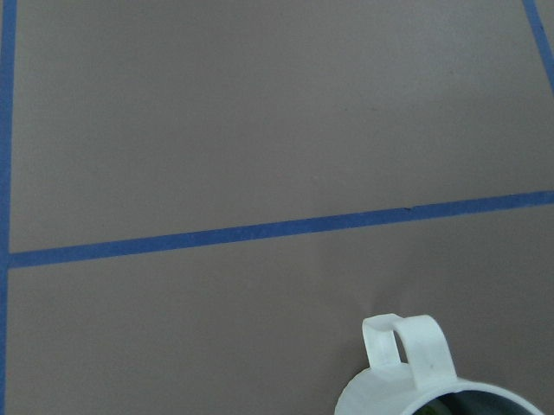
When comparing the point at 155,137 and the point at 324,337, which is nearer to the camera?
the point at 324,337

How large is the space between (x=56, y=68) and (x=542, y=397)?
39.4cm

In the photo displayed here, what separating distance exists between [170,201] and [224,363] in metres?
0.110

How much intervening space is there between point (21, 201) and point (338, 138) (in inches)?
8.61

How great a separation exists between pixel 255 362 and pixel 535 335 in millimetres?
181

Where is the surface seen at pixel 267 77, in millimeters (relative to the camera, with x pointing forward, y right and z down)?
(296, -8, -98)

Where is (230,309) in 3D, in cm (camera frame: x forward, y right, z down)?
(25.5, -3.0, 6.3)

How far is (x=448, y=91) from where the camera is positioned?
0.984ft

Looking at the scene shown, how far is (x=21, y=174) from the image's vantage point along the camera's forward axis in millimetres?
270

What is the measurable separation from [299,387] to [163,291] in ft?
0.340

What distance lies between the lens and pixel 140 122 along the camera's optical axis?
0.928 feet

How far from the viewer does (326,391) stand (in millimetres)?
246

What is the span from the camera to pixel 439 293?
0.862ft

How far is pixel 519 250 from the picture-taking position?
27.2cm

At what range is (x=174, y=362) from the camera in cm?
24.6

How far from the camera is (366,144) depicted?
0.286m

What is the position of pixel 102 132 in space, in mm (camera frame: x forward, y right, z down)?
(279, -121, -54)

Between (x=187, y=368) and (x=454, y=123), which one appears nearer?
(x=187, y=368)

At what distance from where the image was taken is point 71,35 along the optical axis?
0.297 meters

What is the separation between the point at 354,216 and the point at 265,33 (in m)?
0.155

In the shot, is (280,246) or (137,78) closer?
(280,246)
